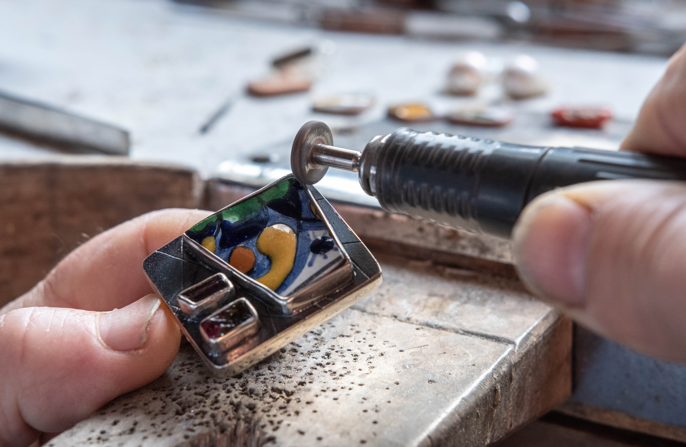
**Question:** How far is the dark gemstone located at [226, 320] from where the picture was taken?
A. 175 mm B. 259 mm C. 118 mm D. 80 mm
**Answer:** A. 175 mm

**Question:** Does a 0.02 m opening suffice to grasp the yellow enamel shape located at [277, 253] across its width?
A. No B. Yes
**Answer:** B. Yes

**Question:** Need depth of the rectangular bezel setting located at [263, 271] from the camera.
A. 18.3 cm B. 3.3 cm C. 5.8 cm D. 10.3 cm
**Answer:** A. 18.3 cm

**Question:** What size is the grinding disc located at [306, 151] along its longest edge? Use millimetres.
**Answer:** 14 mm.

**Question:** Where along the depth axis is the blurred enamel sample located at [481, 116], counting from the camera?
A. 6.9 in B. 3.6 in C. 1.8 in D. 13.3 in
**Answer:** D. 13.3 in

